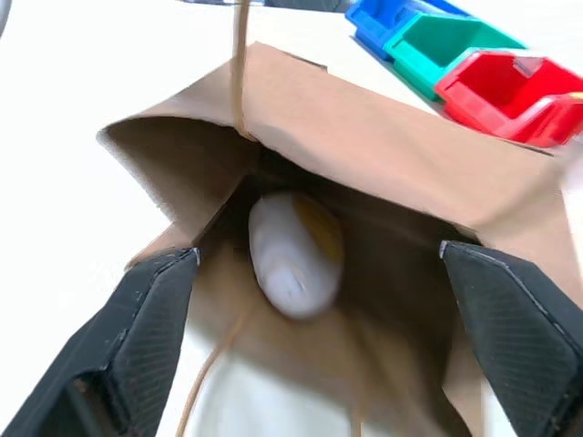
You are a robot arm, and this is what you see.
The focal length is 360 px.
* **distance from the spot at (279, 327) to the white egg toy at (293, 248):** 4.6 cm.
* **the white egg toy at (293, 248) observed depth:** 20.1 cm.
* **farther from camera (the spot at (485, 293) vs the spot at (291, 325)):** The spot at (291, 325).
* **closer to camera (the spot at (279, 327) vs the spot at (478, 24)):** The spot at (279, 327).
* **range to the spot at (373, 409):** 18.0 cm.
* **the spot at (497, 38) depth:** 56.7 cm.
